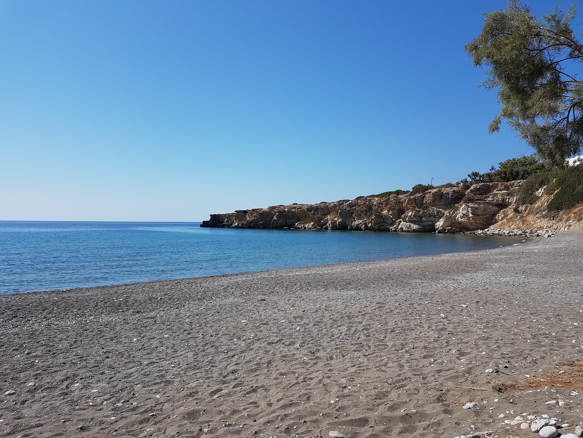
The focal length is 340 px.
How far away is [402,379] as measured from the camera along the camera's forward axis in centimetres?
562

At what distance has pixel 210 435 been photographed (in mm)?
4297

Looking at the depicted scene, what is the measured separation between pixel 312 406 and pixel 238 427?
1.09 m

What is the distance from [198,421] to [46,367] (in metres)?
4.41

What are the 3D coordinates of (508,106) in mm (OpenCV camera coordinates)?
(4551, -2357, 7230)

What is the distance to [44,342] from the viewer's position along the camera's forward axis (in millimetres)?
8727

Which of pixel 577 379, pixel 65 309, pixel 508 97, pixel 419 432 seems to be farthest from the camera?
pixel 65 309

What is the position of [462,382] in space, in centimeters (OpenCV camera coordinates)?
(265, 252, 534)

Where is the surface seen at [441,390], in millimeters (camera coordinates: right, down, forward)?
(2215, 2533, 5094)

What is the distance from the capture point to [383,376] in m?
5.77

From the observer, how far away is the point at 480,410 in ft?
14.3

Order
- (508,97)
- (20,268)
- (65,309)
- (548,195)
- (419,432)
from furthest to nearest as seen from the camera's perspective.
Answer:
(548,195), (20,268), (65,309), (508,97), (419,432)

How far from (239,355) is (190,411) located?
2323 millimetres

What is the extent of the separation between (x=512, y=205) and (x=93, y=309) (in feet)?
242

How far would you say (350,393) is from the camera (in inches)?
207

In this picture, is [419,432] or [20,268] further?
[20,268]

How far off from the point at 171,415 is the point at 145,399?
81 centimetres

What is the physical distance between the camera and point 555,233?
48.7m

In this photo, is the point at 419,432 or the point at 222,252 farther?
the point at 222,252

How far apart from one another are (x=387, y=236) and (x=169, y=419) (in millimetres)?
66191

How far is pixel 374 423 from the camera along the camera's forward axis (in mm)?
4352

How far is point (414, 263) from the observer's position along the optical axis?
2431cm

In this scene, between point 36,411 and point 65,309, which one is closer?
point 36,411
